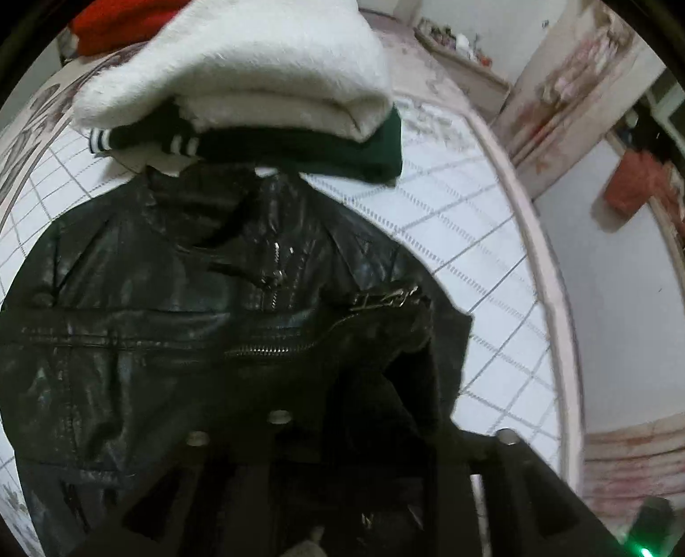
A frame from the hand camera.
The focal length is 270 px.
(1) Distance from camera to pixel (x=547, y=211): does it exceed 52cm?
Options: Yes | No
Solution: Yes
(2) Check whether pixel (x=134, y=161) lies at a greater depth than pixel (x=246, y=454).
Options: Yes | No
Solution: Yes
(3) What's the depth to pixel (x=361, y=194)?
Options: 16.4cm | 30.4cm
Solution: 30.4cm
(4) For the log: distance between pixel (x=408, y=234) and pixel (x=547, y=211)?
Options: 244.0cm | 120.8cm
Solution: 120.8cm
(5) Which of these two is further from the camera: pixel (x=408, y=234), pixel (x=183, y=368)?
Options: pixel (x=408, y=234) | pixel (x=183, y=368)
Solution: pixel (x=408, y=234)
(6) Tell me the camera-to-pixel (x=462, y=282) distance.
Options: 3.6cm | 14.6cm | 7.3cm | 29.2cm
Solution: 29.2cm
